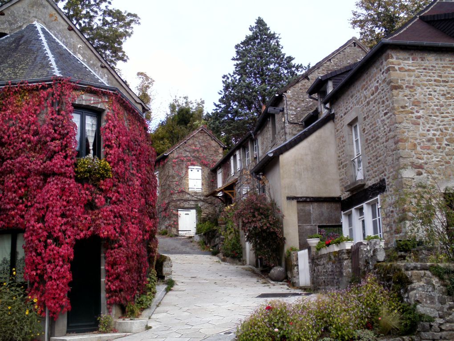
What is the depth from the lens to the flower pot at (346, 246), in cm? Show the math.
Edges: (338, 245), (353, 244)
Physical span parallel to the image plane ≈ 36.7 cm
Apparent span = √((353 - 338)² + (245 - 244)²) = 15 px
Focal length ≈ 510 px
Depth = focal length · physical span / apparent span = 510 · 36.7 / 15 = 1247.8 cm
